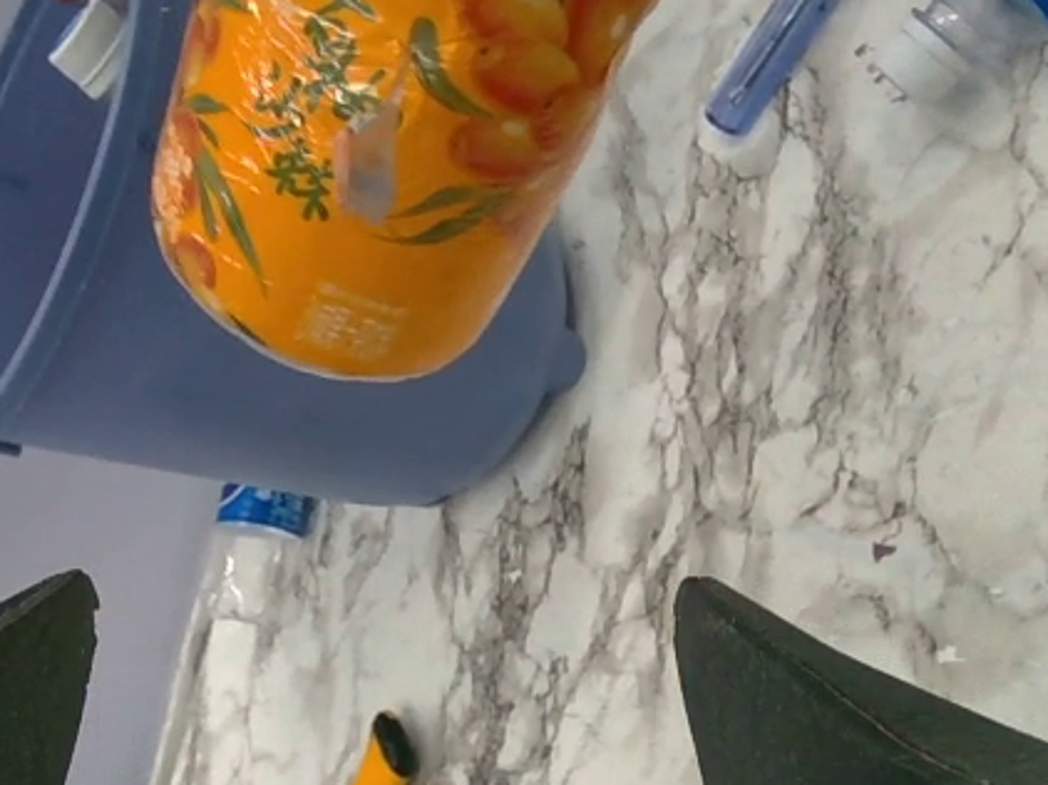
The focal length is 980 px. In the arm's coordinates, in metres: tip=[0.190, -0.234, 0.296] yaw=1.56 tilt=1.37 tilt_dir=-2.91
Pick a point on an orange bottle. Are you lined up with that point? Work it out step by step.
Orange bottle: at (406, 43)
Spot straight below the gripper: (1045, 739)
Gap right in the picture ≈ 0.046 m, after correcting for the viewing angle (in raw pixels, the point is left of the landing spot)
Gap up in the picture ≈ 0.053 m
Picture right, in the arm's axes = (cos(yaw), sin(yaw)) = (cos(1.56), sin(1.56)) = (0.011, 1.000)
Picture up, in the arm's axes = (-sin(yaw), cos(yaw)) = (-1.000, 0.011)
Move = gap right × picture right + gap up × picture up = 0.046 × (0.011, 1.000) + 0.053 × (-1.000, 0.011) = (-0.052, 0.047) m
Target = tip + move = (0.190, -0.234) + (-0.052, 0.047) = (0.138, -0.187) m
Length of the move = √((-0.052)² + 0.047²) = 0.070 m
Lined up (within 0.02 m)? 0.070 ≥ 0.02, so no
